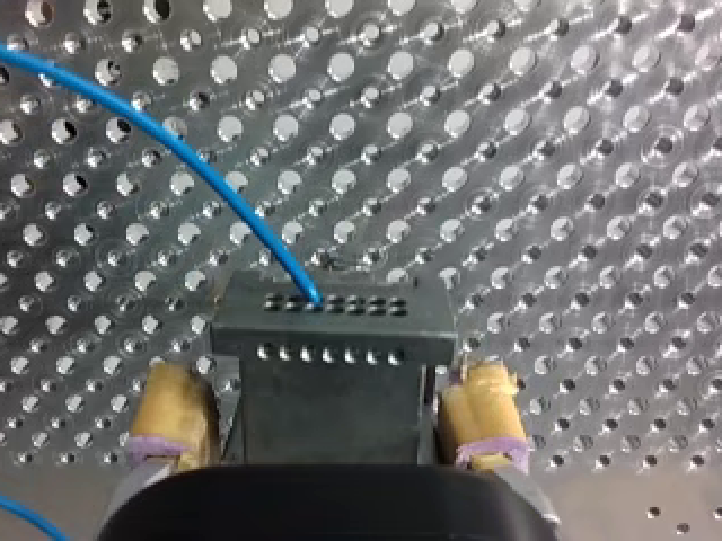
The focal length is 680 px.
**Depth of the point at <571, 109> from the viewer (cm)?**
About 23.8 cm.

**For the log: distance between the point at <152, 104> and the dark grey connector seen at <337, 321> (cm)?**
About 15.5 cm.

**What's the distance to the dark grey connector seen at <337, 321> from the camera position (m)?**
About 0.115 m.

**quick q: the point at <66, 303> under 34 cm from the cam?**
Yep.

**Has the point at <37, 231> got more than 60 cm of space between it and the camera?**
Nope.

